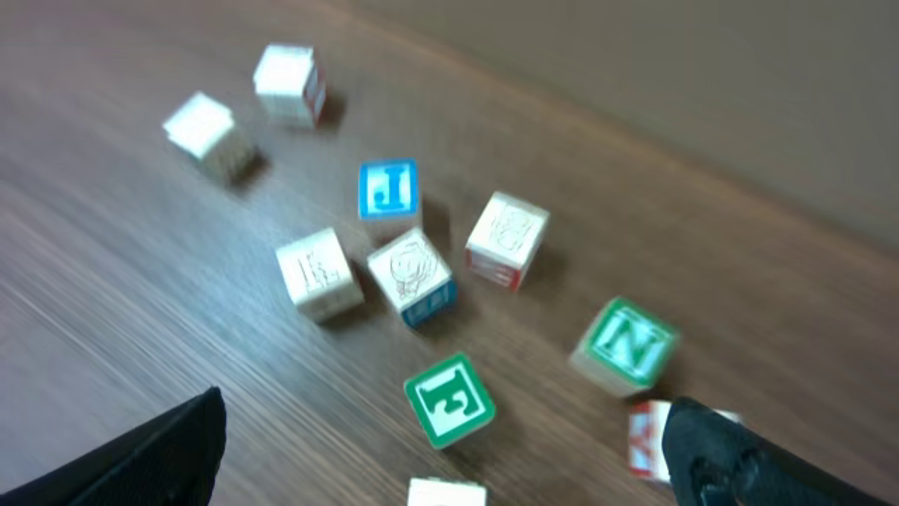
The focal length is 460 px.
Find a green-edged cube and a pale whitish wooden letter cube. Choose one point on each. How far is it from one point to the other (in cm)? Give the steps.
Green-edged cube: pixel (451, 401), depth ≈ 18.9 cm
Pale whitish wooden letter cube: pixel (323, 288), depth ≈ 21.6 cm
Gap in the image plane ≈ 7.5 cm
Depth gap = 21.6 − 18.9 = 2.7 cm
Distance = √(gap in the image plane² + depth gap²) = √(7.5² + 2.7²) = 8.0 cm
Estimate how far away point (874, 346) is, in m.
0.22
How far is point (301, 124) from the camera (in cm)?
29.4
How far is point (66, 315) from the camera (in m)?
0.25
